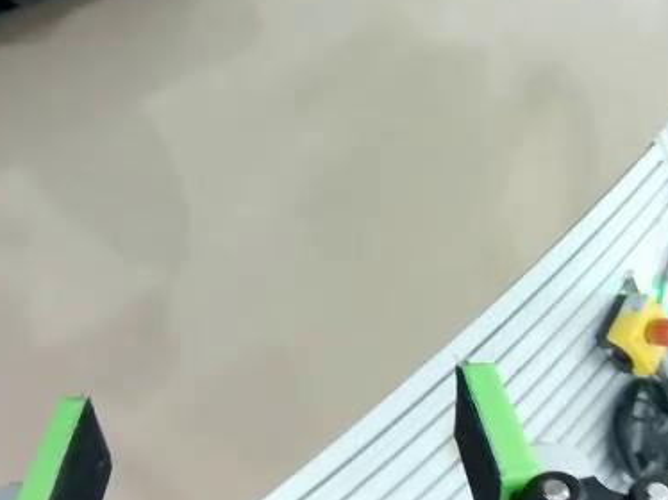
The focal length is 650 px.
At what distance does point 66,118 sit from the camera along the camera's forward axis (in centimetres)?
36.2

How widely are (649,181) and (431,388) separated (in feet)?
1.504

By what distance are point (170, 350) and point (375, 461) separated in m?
0.310

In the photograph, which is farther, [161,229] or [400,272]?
[400,272]

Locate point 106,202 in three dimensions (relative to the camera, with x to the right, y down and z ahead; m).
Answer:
(-0.137, -0.028, 0.374)

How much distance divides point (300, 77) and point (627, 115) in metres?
0.375

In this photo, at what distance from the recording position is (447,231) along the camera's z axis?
1.626 feet

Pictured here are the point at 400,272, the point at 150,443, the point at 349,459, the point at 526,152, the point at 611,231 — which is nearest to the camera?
the point at 150,443

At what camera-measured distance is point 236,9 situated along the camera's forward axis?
416mm

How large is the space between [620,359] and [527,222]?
0.360m

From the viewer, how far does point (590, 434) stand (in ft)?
2.551

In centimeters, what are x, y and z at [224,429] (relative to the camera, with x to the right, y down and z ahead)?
(-7.0, 11.7, 40.6)

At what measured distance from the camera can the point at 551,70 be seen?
562 mm

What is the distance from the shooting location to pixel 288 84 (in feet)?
1.423

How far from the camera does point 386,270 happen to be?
0.468m

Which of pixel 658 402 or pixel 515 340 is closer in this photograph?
pixel 515 340

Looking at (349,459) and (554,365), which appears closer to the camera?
(349,459)

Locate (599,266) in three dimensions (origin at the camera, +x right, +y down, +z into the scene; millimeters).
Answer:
(339, 24, 784)

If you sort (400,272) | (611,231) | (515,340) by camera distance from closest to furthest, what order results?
(400,272) < (515,340) < (611,231)

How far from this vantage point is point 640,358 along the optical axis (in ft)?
2.423

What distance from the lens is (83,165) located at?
1.204 ft

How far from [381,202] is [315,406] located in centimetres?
15.2

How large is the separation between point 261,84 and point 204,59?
4.3 cm
